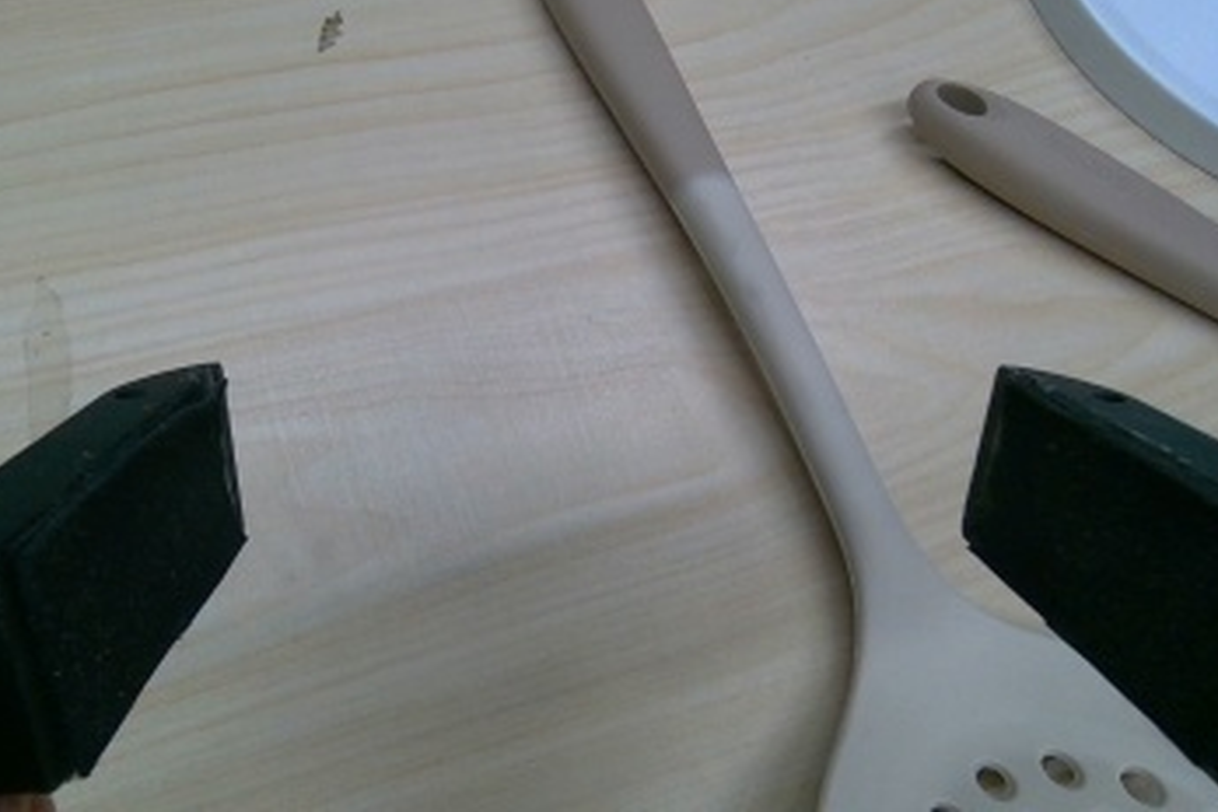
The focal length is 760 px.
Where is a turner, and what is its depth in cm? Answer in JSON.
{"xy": [988, 726], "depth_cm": 14.7}
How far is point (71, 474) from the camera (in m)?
0.065
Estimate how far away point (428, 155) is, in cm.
20.2
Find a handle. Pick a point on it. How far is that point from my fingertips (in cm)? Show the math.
Where the fingertips would meet: pixel (616, 406), depth: about 11.2 cm
Handle: pixel (999, 141), depth: about 19.5 cm
Ahead = object depth - fingertip depth = 19.5 - 11.2 = 8.3 cm
Right of the fingertips: about 10.6 cm
Down from the fingertips: about -6.7 cm
Distance = sqrt(ahead^2 + right^2 + down^2) = sqrt(8.3^2 + 10.6^2 + (-6.7)^2) = 15.0 cm
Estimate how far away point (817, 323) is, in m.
0.189
